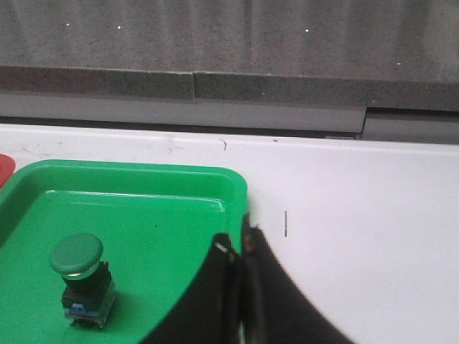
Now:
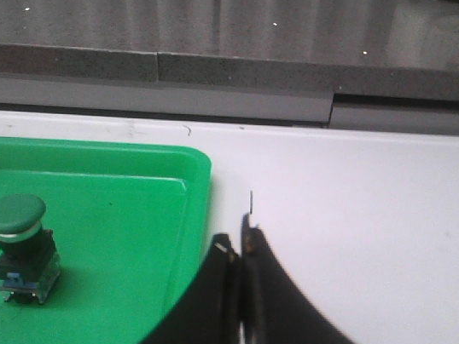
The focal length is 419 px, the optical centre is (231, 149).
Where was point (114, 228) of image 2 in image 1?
[160, 251]
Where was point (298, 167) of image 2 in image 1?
[331, 183]
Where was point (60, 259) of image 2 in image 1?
[115, 285]
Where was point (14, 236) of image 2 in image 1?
[78, 274]
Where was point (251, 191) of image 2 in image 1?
[285, 211]
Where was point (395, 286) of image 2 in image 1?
[425, 312]
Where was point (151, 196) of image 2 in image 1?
[192, 216]
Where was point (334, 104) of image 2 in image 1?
[367, 115]
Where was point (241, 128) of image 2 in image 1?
[275, 141]
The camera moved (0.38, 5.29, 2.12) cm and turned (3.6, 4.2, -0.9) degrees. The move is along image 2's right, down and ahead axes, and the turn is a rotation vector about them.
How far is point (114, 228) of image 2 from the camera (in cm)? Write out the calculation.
In image 1: (160, 251)
Lens distortion: small
With the camera's turn undone = (160, 251) rotated by (-3.6, -4.2, 0.9) degrees = (125, 280)
Disparity in y = 280 - 228 = 52 px
Pixels from centre = 280 - 149 = 131 px
Depth = (focal length * move down - pixels from centre * move ahead) / disparity = (419 * 5.29 - 131 * 2.12) / 52 = (2216.51 - 277.72) / 52 = 1938.79 / 52 = 37.3 cm
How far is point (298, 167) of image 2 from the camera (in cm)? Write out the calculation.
In image 1: (331, 183)
Lens distortion: small
With the camera's turn undone = (331, 183) rotated by (-3.6, -4.2, 0.9) degrees = (299, 210)
Disparity in y = 210 - 167 = 43 px
Pixels from centre = 210 - 149 = 61 px
Depth = (focal length * move down - pixels from centre * move ahead) / disparity = (419 * 5.29 - 61 * 2.12) / 43 = (2216.51 - 129.32) / 43 = 2087.19 / 43 = 48.5 cm
